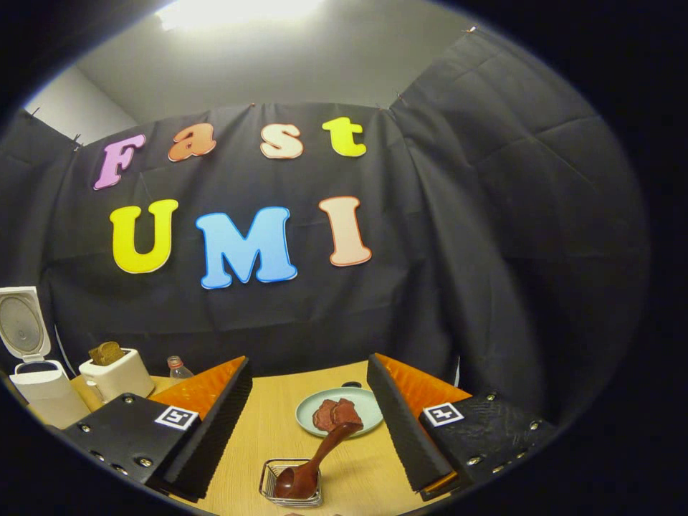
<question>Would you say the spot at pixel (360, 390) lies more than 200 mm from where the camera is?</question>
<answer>Yes.</answer>
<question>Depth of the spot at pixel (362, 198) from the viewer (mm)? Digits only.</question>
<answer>930</answer>
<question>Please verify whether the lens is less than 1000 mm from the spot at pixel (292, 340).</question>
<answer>Yes.</answer>
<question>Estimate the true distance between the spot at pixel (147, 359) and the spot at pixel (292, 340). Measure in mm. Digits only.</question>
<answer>633</answer>
